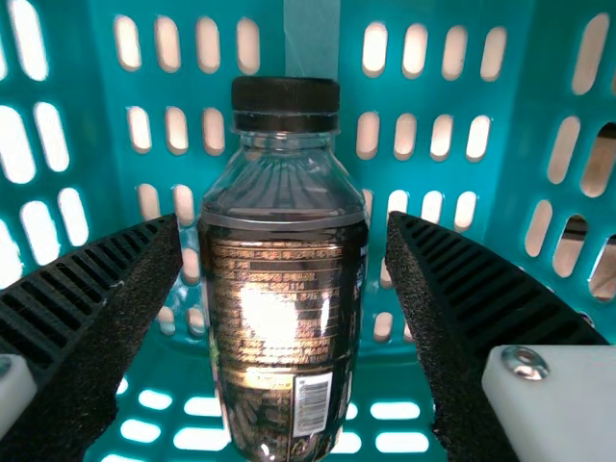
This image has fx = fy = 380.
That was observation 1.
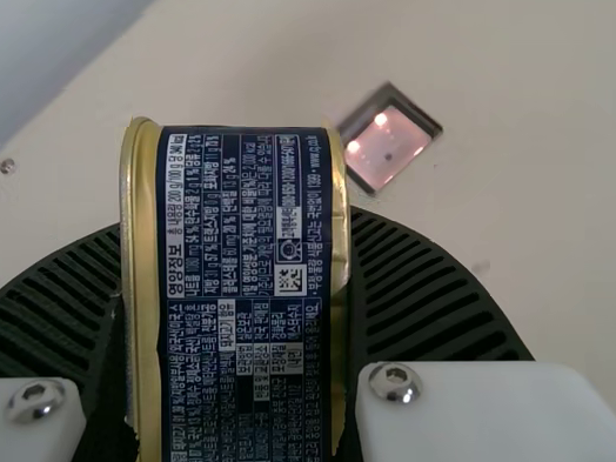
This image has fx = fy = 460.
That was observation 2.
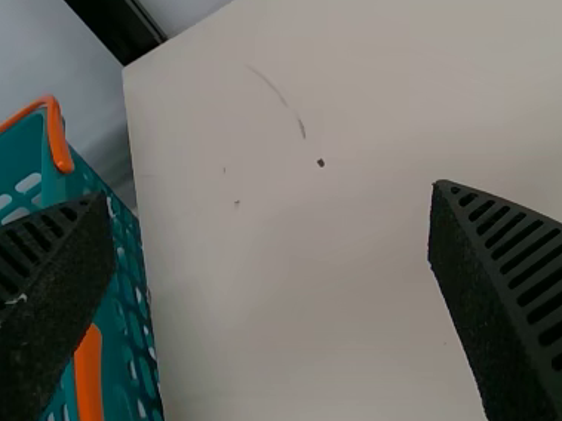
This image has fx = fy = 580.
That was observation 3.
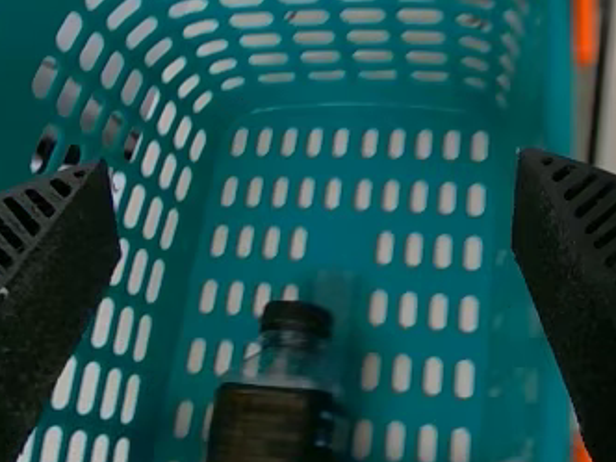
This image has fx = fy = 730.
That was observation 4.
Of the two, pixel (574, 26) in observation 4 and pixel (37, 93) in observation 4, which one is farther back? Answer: pixel (37, 93) in observation 4
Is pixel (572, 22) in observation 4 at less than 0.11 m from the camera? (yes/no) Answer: no
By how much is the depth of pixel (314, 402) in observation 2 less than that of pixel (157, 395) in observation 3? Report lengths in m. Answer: 0.224 m
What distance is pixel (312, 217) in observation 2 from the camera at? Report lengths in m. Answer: 0.098 m
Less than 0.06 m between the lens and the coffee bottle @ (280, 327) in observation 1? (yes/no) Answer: no
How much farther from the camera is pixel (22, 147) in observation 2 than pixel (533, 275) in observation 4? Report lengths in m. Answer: 0.260 m
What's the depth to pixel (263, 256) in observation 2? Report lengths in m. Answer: 0.097 m
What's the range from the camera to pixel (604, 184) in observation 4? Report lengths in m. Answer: 0.113 m
